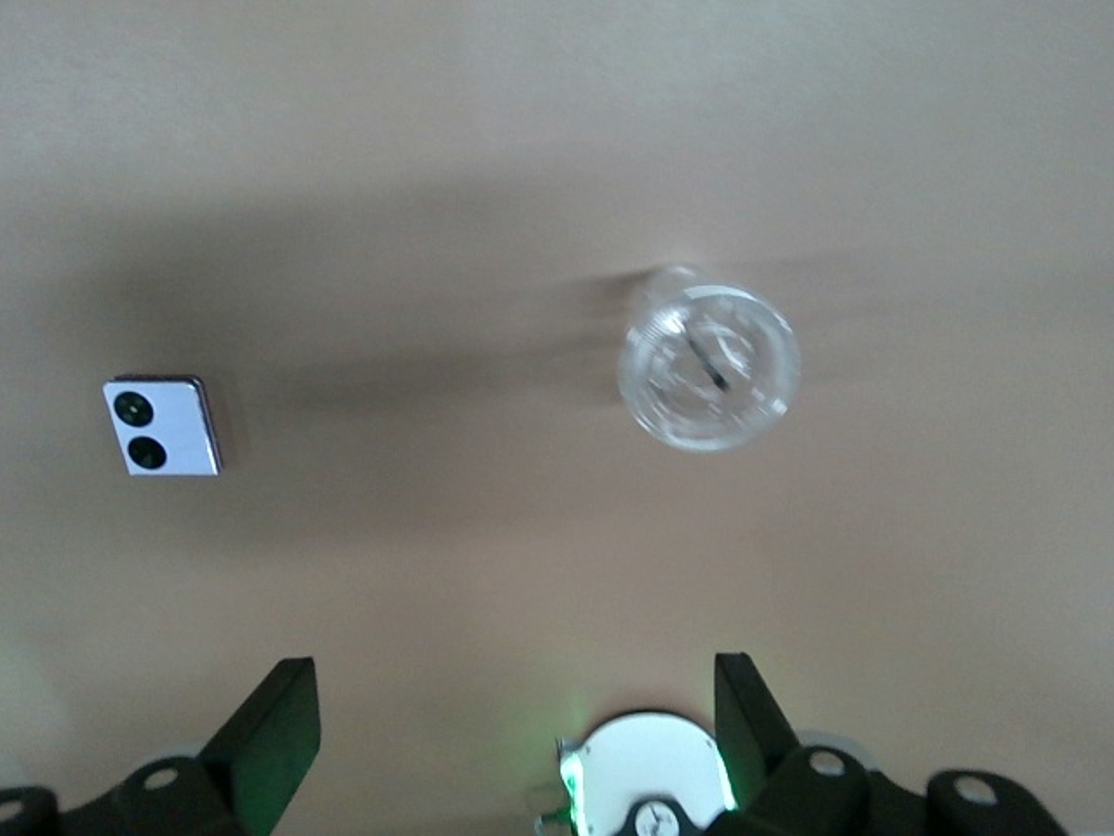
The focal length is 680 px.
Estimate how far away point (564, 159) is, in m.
0.461
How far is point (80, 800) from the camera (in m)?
0.762
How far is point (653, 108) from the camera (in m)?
0.446
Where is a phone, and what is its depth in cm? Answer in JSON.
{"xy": [162, 427], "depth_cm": 53.6}
